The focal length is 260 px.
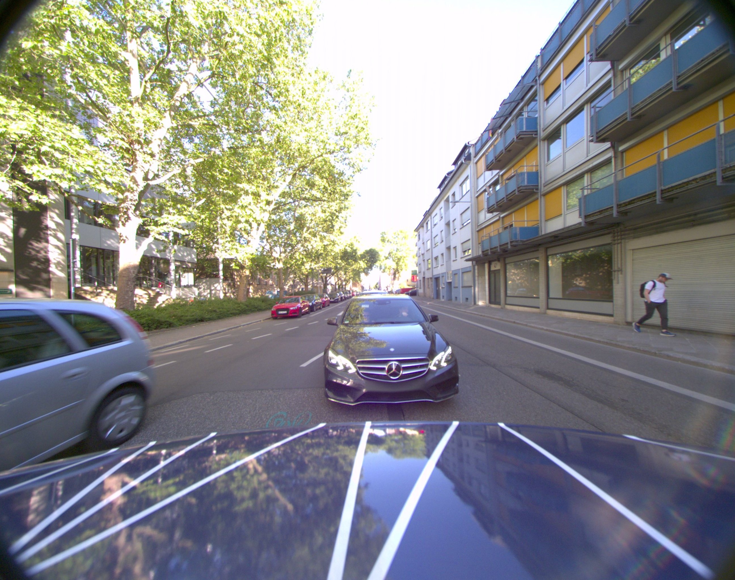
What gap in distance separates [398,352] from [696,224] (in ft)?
31.0

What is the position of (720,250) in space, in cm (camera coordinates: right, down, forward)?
(879, -106, 646)

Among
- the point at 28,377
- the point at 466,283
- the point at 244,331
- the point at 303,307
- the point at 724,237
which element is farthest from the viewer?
the point at 466,283

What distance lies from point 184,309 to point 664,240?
19.5 metres

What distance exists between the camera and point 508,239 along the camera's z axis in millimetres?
13443

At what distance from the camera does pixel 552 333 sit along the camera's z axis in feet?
29.8

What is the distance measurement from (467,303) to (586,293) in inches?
335

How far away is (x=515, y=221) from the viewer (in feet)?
50.9

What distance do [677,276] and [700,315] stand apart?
117cm

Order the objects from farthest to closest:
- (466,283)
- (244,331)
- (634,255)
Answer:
(466,283) → (244,331) → (634,255)

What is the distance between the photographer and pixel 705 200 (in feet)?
20.2

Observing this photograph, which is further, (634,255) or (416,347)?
(634,255)

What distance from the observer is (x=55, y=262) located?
1369 cm

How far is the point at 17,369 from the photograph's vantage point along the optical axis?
2.40m

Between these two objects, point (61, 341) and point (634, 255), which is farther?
point (634, 255)

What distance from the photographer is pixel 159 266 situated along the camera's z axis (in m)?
30.7

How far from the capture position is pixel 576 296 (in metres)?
16.8

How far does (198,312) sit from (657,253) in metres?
18.8

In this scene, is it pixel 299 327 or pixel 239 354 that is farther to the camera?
pixel 299 327

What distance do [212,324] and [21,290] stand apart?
853cm

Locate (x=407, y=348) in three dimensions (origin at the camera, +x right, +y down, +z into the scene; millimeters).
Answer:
(509, 743, 3445)

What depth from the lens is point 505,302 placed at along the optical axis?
663 inches

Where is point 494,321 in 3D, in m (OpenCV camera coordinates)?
(6.46, 1.46, 13.30)
